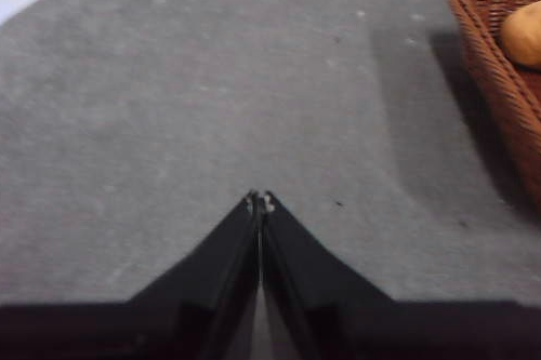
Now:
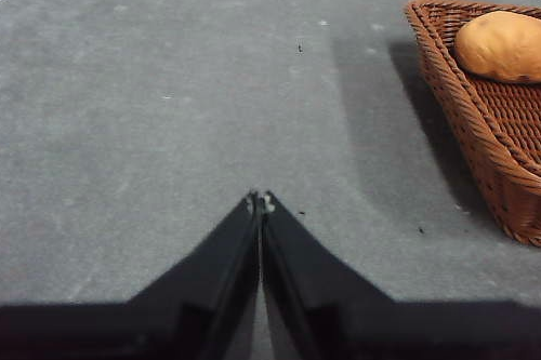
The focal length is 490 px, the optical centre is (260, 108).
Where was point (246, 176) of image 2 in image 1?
[282, 167]
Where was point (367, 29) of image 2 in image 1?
[407, 20]
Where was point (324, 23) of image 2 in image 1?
[362, 14]
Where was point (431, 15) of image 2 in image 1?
[476, 4]
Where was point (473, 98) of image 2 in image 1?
[520, 89]
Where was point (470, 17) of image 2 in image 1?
[516, 6]
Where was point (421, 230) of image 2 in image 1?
[463, 224]
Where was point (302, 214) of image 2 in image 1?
[339, 205]
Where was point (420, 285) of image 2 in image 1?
[461, 280]
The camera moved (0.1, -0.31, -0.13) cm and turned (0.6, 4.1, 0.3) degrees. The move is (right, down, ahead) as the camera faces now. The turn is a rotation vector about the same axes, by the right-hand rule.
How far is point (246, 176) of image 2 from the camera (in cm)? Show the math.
Match in image 1: (282, 167)
Lens distortion: small
With the camera's turn undone = (282, 167) rotated by (-0.6, -4.1, -0.3) degrees = (247, 172)
Parallax in y = 172 - 176 = -4 px, too small to triangulate
Estimated depth ≈ 32.6 cm
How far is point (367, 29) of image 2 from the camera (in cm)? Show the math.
Match in image 1: (407, 20)
Lens distortion: small
With the camera's turn undone = (407, 20) rotated by (-0.6, -4.1, -0.3) degrees = (369, 26)
Parallax in y = 26 - 29 = -3 px, too small to triangulate
Estimated depth ≈ 56.1 cm
